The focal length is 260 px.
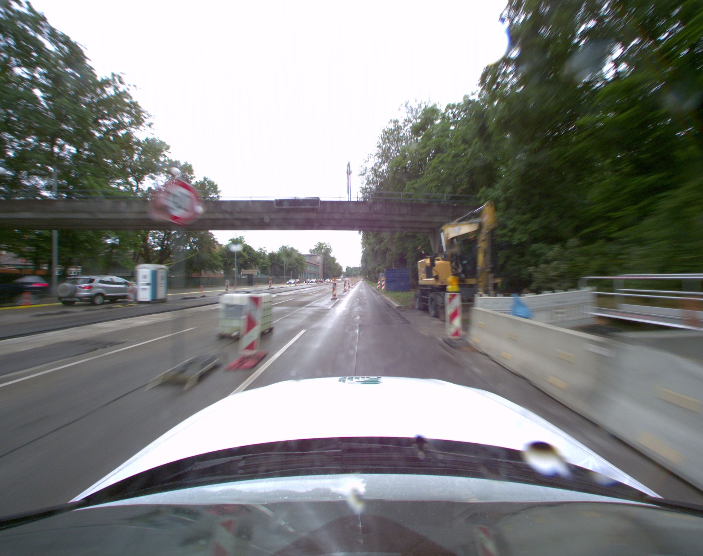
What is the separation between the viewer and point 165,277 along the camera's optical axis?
16185 millimetres

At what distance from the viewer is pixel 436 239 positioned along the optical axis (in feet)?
53.7

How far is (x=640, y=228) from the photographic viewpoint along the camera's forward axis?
317 inches

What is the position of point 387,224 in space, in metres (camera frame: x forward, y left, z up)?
(15.73, -1.84, 3.06)

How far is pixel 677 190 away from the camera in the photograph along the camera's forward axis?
22.5 ft

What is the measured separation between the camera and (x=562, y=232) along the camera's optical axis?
12.5m

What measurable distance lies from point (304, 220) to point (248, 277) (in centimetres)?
4683

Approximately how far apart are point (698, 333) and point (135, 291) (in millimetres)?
20787

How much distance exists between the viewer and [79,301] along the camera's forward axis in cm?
1324

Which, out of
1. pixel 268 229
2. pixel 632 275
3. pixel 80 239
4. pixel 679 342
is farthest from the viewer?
pixel 80 239

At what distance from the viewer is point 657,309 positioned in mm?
6571

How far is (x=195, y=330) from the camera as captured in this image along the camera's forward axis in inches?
315

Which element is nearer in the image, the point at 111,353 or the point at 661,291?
the point at 111,353

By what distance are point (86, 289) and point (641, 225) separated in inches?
922

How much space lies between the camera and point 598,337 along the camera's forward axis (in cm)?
295

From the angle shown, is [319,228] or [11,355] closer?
[11,355]

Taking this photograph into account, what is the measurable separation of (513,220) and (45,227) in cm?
2748

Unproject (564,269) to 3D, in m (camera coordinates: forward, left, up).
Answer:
(10.16, -8.03, 0.25)

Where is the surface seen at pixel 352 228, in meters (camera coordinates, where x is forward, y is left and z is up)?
(17.30, 0.29, 3.10)

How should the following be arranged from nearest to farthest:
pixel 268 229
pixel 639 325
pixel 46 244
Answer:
pixel 639 325, pixel 268 229, pixel 46 244

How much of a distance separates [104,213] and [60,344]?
39.2 feet

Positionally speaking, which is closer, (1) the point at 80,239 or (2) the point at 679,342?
(2) the point at 679,342

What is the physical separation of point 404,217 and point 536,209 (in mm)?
6380
